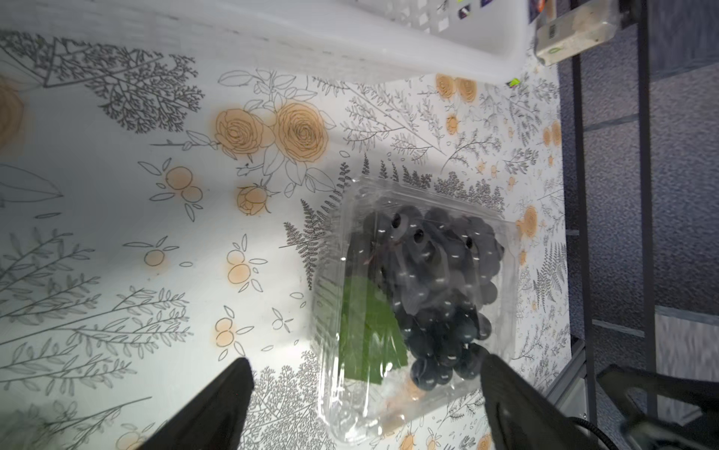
Query: In the wrist camera, up or down from the end effector centerline, how far is the white basket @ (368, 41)? Tell me briefly.
Result: Roughly 101 millimetres up.
Query: Check whether the green leaf @ (373, 347) sits less than 110 millimetres away from the jaw tips. Return a boolean.
Result: true
Query: fingertips to the white basket, forward component along the gripper's axis only? Tell me briefly.
Result: Something like 40 millimetres.
